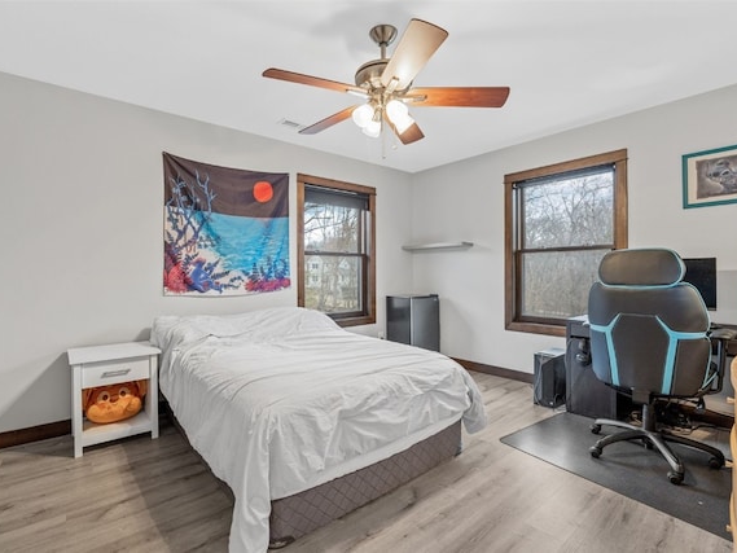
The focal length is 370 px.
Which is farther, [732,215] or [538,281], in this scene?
[538,281]

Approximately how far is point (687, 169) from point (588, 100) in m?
0.93

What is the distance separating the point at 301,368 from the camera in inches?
81.0

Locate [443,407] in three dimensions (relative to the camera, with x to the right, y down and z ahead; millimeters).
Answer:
(427, 752, 2155)

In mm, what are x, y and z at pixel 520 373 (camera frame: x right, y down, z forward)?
(1590, 1027, 3988)

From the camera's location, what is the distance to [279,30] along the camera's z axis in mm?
2074

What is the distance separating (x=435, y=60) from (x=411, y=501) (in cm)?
258

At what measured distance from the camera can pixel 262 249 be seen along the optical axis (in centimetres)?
360

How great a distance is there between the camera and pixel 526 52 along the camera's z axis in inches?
92.1

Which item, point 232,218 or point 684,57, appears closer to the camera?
point 684,57

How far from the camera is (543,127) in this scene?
3.58 m

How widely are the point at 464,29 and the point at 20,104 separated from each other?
9.69ft

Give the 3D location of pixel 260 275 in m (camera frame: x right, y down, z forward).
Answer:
(-1.05, -0.01, 3.59)

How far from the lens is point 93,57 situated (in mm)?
2292

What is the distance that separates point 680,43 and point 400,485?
10.0ft

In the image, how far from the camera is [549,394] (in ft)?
10.8

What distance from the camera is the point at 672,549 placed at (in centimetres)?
163

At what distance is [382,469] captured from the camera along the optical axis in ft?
6.26

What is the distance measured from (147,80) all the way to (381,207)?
110 inches

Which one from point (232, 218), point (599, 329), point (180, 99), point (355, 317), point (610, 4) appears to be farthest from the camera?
point (355, 317)

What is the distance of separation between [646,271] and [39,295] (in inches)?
154

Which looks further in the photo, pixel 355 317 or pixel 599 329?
pixel 355 317

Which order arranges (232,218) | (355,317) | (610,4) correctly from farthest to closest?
(355,317) > (232,218) > (610,4)
